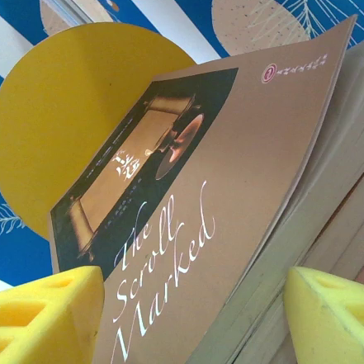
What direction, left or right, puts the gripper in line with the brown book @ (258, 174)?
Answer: My answer: right.
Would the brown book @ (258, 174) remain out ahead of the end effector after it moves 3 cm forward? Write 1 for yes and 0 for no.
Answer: 0
